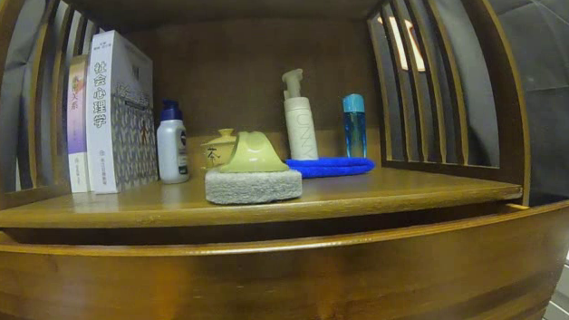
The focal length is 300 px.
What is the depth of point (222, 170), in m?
0.219
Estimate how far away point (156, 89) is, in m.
0.521
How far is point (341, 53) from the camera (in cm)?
50.1
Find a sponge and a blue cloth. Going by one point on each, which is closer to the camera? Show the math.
Sponge: pixel (246, 188), depth: about 20.5 cm
Blue cloth: pixel (323, 167), depth: about 37.3 cm
Depths: 20.5 < 37.3
Answer: sponge
